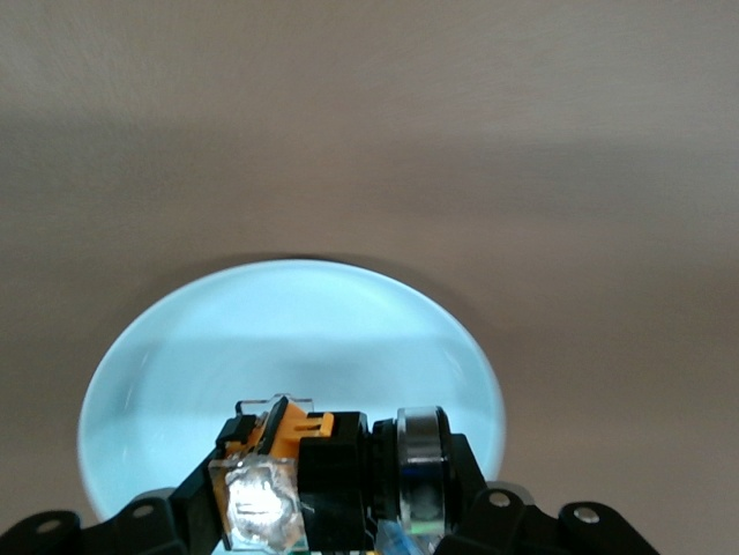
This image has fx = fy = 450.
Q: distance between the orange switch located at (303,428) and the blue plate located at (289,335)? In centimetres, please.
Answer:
About 7.5 centimetres.
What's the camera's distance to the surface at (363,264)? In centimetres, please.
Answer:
About 19.4 centimetres.
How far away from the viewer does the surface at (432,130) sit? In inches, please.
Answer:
About 7.0 inches.
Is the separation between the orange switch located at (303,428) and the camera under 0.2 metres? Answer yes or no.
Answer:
Yes.
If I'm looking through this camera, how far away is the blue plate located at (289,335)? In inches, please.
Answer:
About 7.8 inches.
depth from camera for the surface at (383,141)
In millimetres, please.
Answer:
About 178 millimetres.
